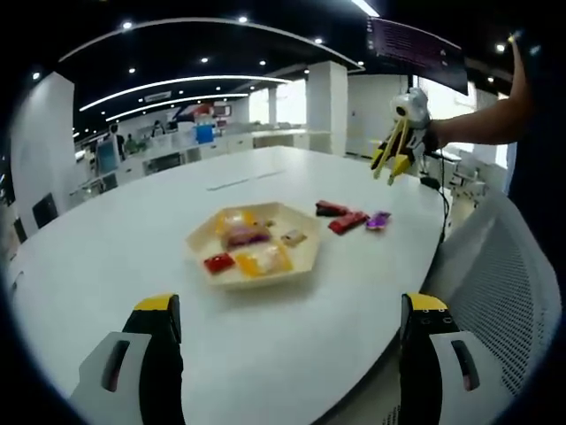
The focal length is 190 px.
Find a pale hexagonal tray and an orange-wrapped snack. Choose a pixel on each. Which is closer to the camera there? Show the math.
Pale hexagonal tray: at (203, 241), depth ≈ 29.2 cm
Orange-wrapped snack: at (270, 260), depth ≈ 23.9 cm
Compare the depths: 23.9 < 29.2
Closer to the camera: orange-wrapped snack
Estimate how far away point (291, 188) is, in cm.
54.8
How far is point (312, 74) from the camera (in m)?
3.604
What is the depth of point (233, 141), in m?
2.417
